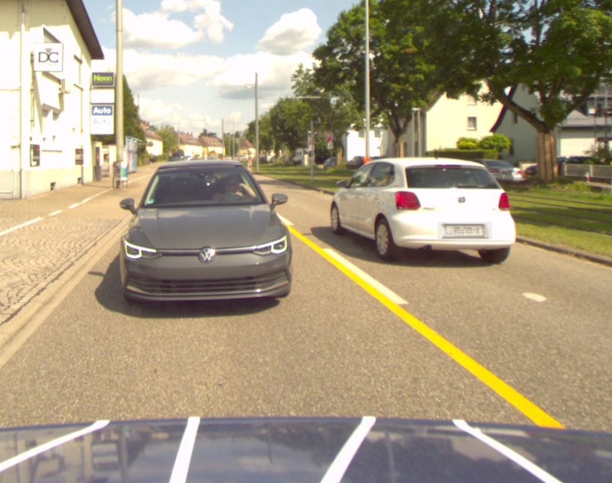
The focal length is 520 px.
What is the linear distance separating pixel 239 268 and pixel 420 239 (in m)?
2.44

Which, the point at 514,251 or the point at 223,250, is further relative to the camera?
the point at 514,251

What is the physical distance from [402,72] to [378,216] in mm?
34410

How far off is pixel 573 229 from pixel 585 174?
975 inches

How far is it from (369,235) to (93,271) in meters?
4.11

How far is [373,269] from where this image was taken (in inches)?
306

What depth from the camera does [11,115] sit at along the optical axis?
1564 centimetres

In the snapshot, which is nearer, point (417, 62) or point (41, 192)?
point (41, 192)

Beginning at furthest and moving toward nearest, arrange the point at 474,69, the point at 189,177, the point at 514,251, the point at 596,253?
the point at 474,69 → the point at 596,253 → the point at 189,177 → the point at 514,251

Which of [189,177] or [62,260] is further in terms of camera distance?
[62,260]

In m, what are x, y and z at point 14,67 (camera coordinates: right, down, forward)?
(-9.94, -5.84, 15.38)

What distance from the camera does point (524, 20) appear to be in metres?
28.1

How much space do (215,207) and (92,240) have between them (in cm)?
429

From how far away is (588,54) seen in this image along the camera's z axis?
2624 centimetres

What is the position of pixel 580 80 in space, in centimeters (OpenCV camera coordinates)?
(1183, -740, 2547)

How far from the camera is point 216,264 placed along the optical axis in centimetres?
480

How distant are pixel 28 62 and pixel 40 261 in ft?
37.4

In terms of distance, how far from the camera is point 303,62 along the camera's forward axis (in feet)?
184

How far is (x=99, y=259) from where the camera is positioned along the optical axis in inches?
323

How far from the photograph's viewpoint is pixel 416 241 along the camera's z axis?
6452 millimetres

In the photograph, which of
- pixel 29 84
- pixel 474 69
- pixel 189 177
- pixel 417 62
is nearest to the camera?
pixel 189 177

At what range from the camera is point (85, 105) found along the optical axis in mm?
24197

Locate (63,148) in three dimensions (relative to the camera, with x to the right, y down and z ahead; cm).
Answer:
(-1044, -385, 2035)
